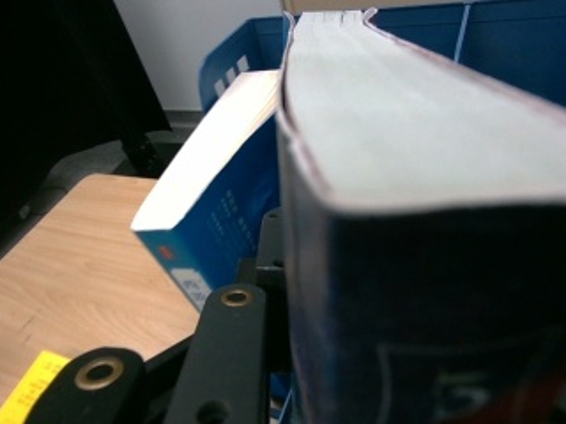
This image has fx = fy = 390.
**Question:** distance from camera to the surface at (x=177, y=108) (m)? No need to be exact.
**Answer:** The surface at (x=177, y=108) sits about 1.90 meters away.

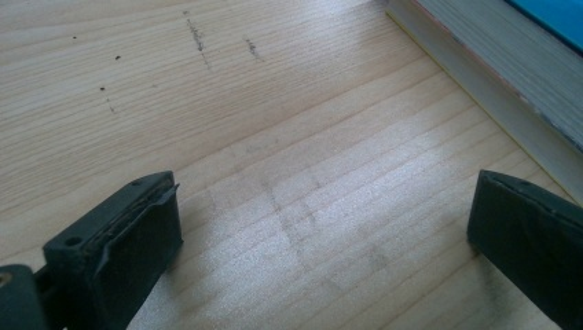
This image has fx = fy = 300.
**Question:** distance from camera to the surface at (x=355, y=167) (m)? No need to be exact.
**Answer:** The surface at (x=355, y=167) sits about 0.11 meters away.

